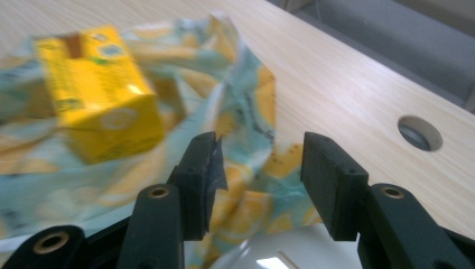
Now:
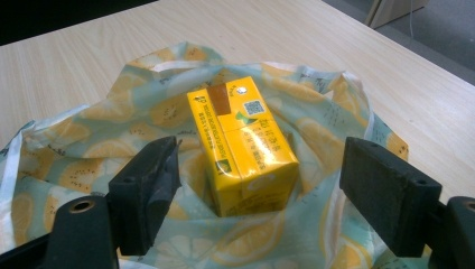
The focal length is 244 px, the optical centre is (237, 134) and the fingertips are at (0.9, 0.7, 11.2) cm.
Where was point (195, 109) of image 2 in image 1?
[39, 55]
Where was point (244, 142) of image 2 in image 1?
[94, 81]
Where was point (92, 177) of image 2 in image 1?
out of view
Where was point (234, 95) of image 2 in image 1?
[89, 41]
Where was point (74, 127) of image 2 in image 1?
out of view
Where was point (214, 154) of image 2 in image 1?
[57, 93]
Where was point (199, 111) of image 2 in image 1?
[44, 57]
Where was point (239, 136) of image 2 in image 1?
[89, 76]
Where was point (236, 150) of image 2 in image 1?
[84, 88]
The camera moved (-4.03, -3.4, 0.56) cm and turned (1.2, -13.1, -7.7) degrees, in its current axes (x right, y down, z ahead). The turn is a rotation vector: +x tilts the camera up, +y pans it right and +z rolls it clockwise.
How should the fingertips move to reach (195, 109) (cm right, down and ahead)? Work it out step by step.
In image 1: (39, 55)
Lens distortion: small
Corrected for the turn = (39, 55) rotated by (-1.2, 13.1, 7.7) degrees = (129, 52)
Parallax in x = 129 - 195 = -66 px
Pixels from centre = 129 - 237 = -108 px
Depth = (focal length * move right - pixels from centre * move ahead) / parallax = (244 * (-4.03) - (-108) * 0.56) / (-66) = (-983.32 - (-60.48)) / (-66) = -922.84 / (-66) = 14.0 cm
Right of the camera = (x - centre x) * depth / focal length = (195 - 237) * 14.0 / 244 = -2.4 cm
Down from the camera = (y - centre y) * depth / focal length = (109 - 134) * 14.0 / 244 = -1.4 cm
From the fingertips = (right, down, depth) - fingertips = (-2.4, -1.4, 14.0) - (0.9, 0.7, 11.2) = (-3.3, -2.1, 2.8) cm
If I closed now, would that point be between the fingertips? no
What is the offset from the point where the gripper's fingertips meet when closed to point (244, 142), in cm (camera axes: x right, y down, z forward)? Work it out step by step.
In image 1: (94, 81)
Lens distortion: small
Corrected for the turn = (94, 81) rotated by (-1.2, 13.1, 7.7) degrees = (168, 78)
Parallax in x = 168 - 244 = -76 px
Pixels from centre = 168 - 237 = -69 px
Depth = (focal length * move right - pixels from centre * move ahead) / parallax = (244 * (-4.03) - (-69) * 0.56) / (-76) = (-983.32 - (-38.64)) / (-76) = -944.68 / (-76) = 12.4 cm
Right of the camera = (x - centre x) * depth / focal length = (244 - 237) * 12.4 / 244 = 0.4 cm
Down from the camera = (y - centre y) * depth / focal length = (142 - 134) * 12.4 / 244 = 0.4 cm
From the fingertips = (right, down, depth) - fingertips = (0.4, 0.4, 12.4) - (0.9, 0.7, 11.2) = (-0.5, -0.3, 1.2) cm
If I closed now, would that point be between the fingertips? maybe
